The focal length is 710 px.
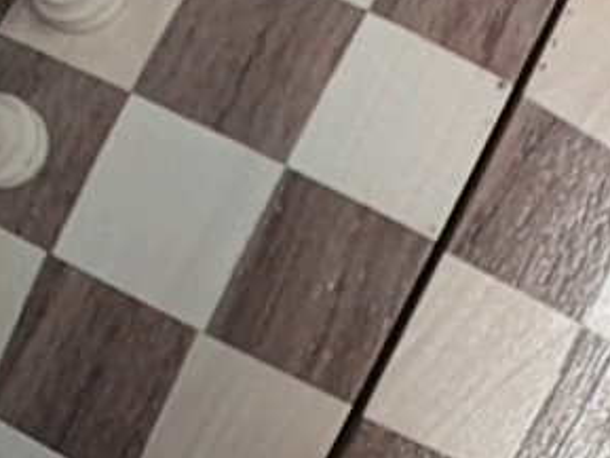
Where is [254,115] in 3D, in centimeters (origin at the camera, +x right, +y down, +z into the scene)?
(-0.9, -1.9, 11.8)

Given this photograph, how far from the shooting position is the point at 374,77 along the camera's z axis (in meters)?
0.119

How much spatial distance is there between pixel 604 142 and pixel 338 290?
5.4 cm

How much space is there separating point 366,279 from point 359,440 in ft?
0.088

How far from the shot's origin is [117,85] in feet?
0.391

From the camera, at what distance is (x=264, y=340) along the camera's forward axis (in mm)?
115

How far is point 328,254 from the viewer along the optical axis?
11.6 cm

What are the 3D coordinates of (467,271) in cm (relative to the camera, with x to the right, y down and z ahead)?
(2.7, 0.7, 11.6)

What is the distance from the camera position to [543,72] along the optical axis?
4.66 inches

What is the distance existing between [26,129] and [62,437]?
5.2 cm

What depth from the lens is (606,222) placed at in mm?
117

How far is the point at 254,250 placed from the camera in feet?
0.382

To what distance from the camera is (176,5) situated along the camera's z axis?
12.0 cm

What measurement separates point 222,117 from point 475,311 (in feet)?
0.175

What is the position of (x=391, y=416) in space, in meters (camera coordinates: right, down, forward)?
(0.014, 0.031, 0.114)

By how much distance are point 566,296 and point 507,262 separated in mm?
12

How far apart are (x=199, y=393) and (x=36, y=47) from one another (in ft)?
0.222

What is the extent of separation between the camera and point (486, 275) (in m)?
0.116
